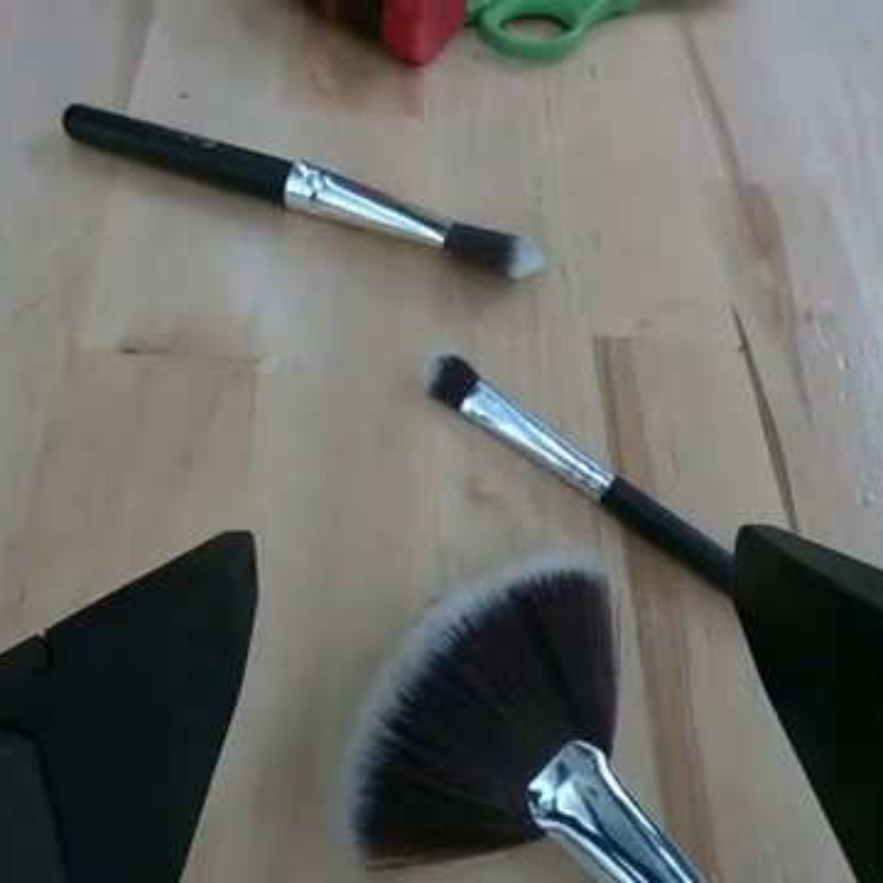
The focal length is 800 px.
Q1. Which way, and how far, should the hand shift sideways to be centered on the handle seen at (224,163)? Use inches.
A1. 2.7 in to the left or so.

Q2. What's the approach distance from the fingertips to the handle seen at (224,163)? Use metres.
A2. 0.133 m ahead.

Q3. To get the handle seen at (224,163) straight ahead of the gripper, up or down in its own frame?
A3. It's up.

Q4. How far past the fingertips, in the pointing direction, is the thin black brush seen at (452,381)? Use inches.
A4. Roughly 3.7 in.

